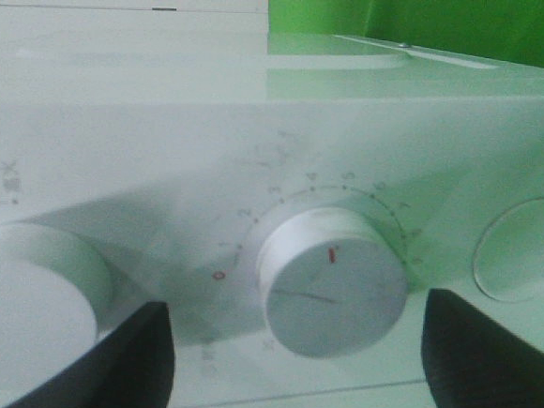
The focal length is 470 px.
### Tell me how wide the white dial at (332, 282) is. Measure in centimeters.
3.5 centimeters.

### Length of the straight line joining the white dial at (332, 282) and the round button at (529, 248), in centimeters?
6.0 centimeters.

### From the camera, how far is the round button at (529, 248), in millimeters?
130 millimeters.

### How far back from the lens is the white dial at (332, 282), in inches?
4.3 inches.

